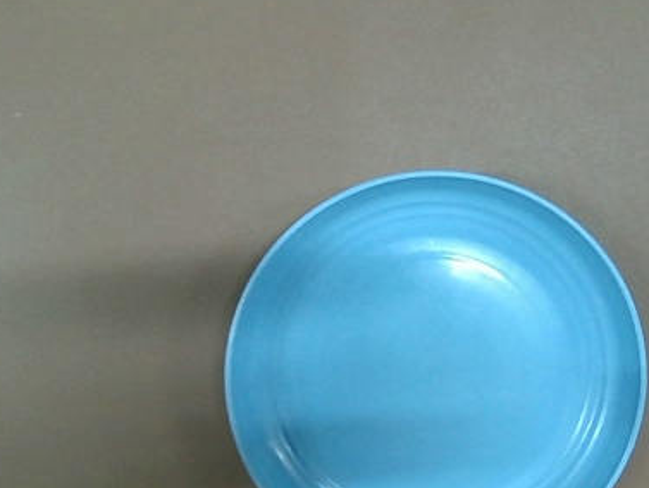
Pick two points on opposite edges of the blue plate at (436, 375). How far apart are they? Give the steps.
Actual size ≈ 19.7 cm
Edges: (226, 376), (646, 376)
Size in the image = 646 − 226 = 420 px
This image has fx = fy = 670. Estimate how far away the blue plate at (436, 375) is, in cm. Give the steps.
Distance from the camera = focal length × actual size / size in the image = 670 × 19.7 / 420 = 31.4 cm
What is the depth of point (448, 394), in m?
0.334
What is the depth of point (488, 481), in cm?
33.8
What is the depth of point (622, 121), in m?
0.322
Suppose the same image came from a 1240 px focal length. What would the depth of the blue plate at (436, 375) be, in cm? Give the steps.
Distance from the camera = focal length × actual size / size in the image = 1240 × 19.7 / 420 = 58.2 cm
